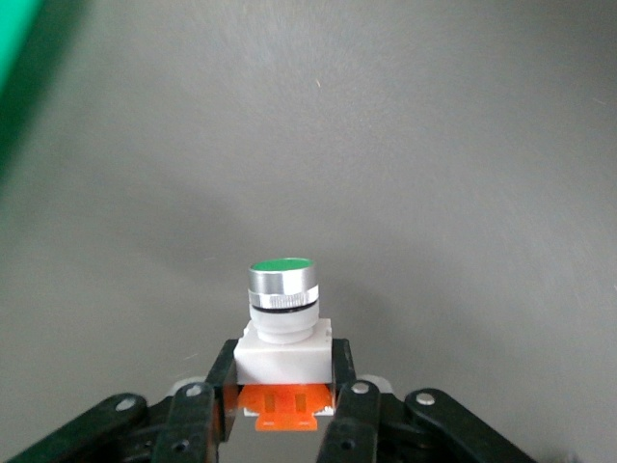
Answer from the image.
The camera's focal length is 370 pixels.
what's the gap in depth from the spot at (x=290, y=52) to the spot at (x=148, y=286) ~4.4 cm
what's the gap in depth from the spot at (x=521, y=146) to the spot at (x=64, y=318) ~6.1 cm
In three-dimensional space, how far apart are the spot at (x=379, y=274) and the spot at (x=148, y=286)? ~17.3 cm
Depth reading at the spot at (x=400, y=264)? ~26.0 cm
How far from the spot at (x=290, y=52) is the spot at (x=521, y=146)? ~15.9 cm
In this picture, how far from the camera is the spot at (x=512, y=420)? ~27.5 cm
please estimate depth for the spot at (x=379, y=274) ~26.3 cm
